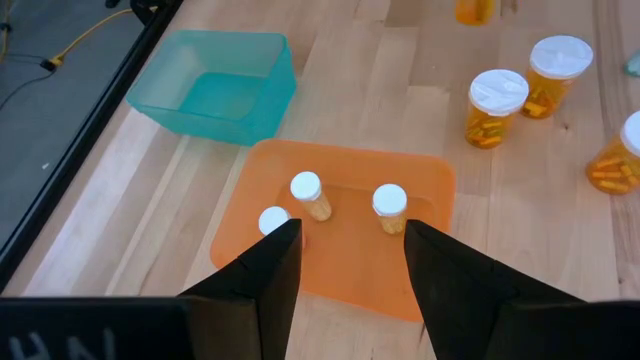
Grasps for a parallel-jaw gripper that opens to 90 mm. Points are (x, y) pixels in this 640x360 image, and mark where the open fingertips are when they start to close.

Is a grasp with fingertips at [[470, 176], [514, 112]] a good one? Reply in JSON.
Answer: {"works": false, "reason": "finger_hits_object"}

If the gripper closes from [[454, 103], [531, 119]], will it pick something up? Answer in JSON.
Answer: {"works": true}

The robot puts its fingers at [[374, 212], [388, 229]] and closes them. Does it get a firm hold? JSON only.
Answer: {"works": false, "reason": "finger_hits_object"}

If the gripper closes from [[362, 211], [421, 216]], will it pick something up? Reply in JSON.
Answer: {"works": true}

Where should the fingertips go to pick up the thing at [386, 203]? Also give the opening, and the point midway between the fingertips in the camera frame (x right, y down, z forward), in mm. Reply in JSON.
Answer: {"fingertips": [[363, 215], [419, 209]], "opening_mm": 49, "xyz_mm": [59, 26, 283]}

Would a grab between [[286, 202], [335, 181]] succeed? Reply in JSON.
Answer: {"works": true}

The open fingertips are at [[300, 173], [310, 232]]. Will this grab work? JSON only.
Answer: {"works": false, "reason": "blocked"}

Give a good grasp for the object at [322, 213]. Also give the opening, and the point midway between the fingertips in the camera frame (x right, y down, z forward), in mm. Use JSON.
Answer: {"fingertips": [[293, 205], [333, 192]], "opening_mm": 40, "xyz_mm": [-9, 15, 307]}

